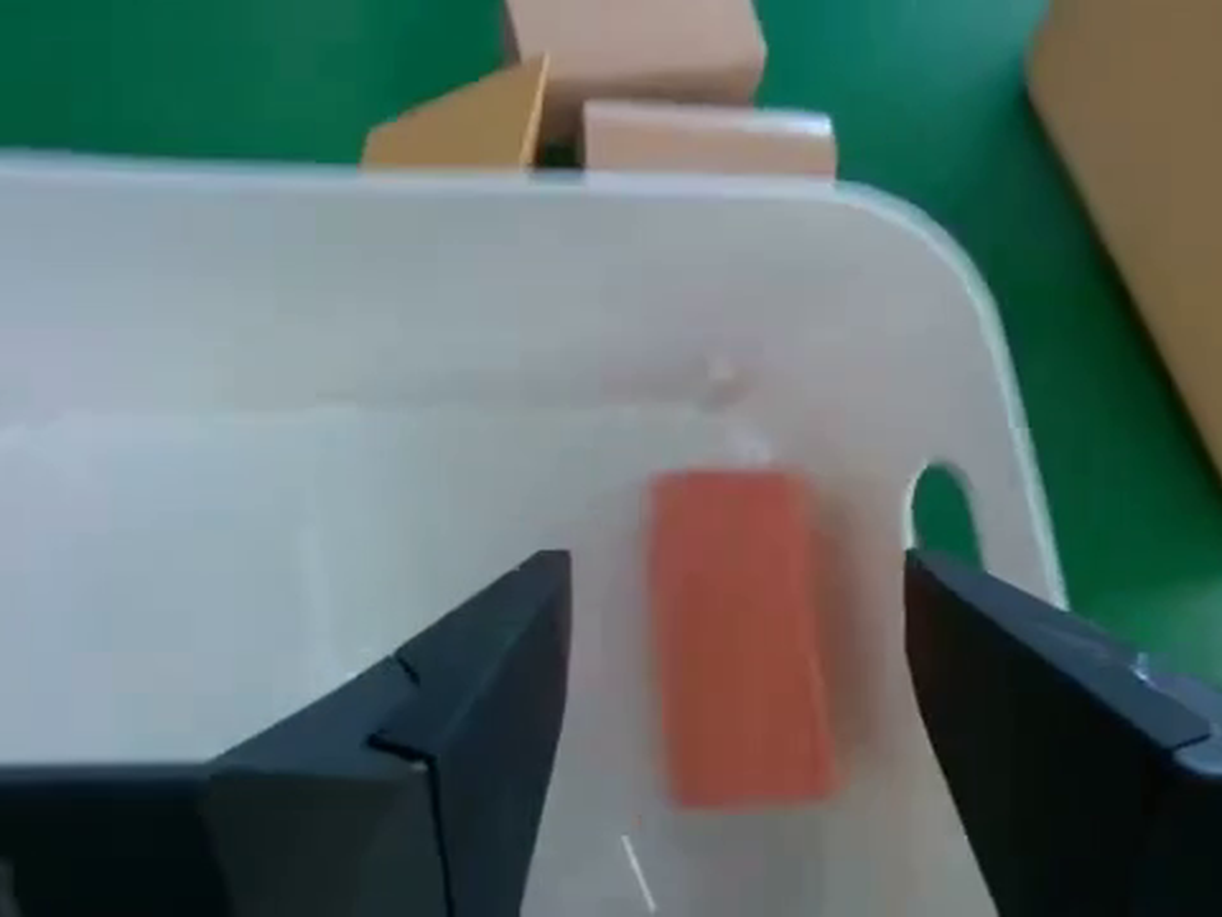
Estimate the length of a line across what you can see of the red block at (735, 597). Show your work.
Real span ~ 6.2 cm
Endpoints: (726, 469), (750, 807)
Apparent span = sqrt((750 - 726)**2 + (807 - 469)**2) = 339 px
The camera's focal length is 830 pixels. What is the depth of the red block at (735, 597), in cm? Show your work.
Depth = focal length * real span / apparent span = 830 * 6.2 / 339 = 15.2 cm
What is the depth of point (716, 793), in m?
0.15
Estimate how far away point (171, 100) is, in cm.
19.6
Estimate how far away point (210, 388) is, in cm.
16.4
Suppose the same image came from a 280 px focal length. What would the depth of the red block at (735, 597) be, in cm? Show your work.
Depth = focal length * real span / apparent span = 280 * 6.2 / 339 = 5.1 cm
